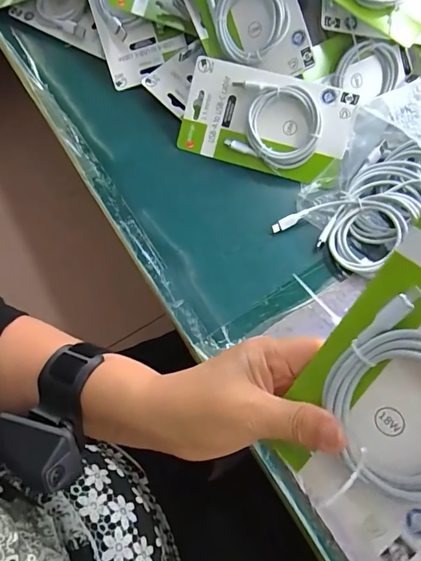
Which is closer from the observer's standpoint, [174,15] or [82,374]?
[82,374]

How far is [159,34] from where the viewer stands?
20.49 inches

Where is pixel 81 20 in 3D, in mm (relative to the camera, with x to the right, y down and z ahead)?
(-168, -338, 553)

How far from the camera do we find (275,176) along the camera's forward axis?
0.47 m

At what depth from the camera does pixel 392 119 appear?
14.77 inches

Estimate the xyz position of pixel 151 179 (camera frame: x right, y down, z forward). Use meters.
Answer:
(-0.065, -0.111, 0.469)

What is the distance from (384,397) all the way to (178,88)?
42.3 cm

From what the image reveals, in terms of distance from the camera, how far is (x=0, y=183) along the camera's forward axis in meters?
1.71

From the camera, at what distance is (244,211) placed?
1.482 ft

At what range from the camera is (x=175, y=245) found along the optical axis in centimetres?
43.3

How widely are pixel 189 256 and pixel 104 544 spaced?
9.92 inches

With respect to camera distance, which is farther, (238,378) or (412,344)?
(238,378)

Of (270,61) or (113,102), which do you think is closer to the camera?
(270,61)

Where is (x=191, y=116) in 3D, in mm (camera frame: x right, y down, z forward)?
(-22, -184, 478)

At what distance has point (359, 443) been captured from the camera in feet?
0.77

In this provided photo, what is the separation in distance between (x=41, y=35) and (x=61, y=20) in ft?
0.14

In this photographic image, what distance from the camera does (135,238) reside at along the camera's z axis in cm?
42.6

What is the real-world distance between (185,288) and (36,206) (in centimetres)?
156.4

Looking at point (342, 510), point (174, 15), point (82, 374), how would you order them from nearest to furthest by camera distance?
point (82, 374) → point (342, 510) → point (174, 15)

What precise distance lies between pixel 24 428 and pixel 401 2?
0.49m

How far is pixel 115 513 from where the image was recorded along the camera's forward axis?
0.36 m

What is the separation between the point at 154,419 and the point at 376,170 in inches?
13.34

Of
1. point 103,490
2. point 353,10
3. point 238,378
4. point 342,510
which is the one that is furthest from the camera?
point 353,10
